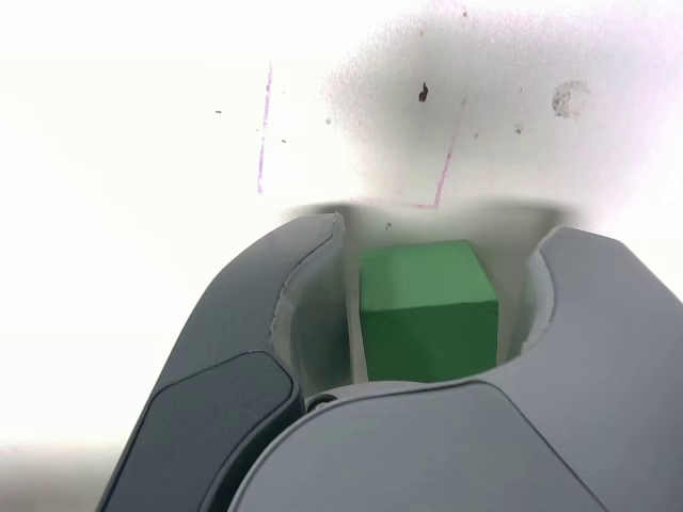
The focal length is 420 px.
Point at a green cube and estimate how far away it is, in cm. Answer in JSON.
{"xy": [428, 296], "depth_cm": 12.2}
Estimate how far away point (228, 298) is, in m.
0.09
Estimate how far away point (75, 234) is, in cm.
15.8
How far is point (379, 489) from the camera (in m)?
0.05
